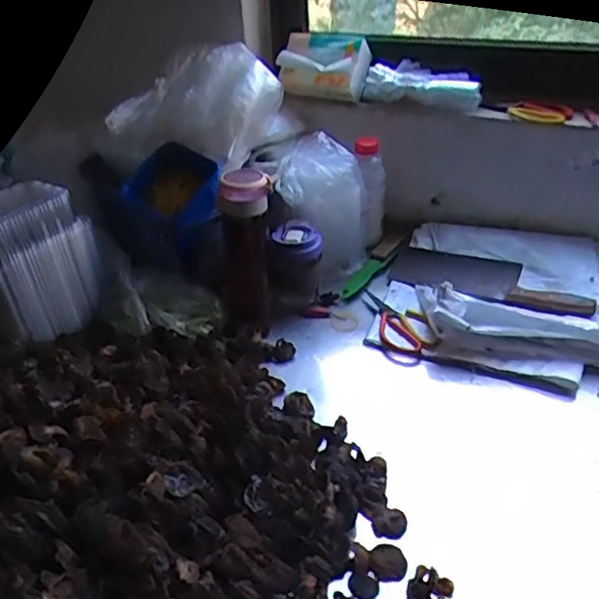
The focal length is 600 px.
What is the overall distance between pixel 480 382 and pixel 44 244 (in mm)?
645

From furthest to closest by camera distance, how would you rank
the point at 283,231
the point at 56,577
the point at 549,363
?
the point at 283,231 > the point at 549,363 > the point at 56,577

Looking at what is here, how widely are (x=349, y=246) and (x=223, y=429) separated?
0.466m

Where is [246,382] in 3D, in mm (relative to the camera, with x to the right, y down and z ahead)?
(-70, 110, 794)

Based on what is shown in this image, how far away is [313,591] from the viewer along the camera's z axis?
57.6cm

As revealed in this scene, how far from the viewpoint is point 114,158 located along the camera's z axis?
1.005 meters

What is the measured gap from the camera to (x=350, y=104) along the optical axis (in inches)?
40.85

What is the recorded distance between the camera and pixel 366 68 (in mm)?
1017

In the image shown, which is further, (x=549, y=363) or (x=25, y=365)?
(x=549, y=363)

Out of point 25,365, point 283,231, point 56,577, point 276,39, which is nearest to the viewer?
point 56,577

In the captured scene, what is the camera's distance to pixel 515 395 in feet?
2.726

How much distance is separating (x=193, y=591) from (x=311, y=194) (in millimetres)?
604

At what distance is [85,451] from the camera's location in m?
0.556

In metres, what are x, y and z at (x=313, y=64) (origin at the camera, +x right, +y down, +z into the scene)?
(0.024, -0.398, 1.013)

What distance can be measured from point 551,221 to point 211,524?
0.757 m

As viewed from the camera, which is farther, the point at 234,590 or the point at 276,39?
the point at 276,39

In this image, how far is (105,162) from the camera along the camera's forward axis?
102.0 cm

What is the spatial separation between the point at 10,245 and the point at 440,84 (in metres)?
0.711

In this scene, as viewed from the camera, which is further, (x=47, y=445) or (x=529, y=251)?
(x=529, y=251)

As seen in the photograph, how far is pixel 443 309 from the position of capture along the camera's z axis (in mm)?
852

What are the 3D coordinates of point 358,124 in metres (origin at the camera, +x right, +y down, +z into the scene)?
(0.105, -0.315, 1.076)

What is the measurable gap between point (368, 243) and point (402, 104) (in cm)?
24.9

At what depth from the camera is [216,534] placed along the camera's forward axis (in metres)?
0.589
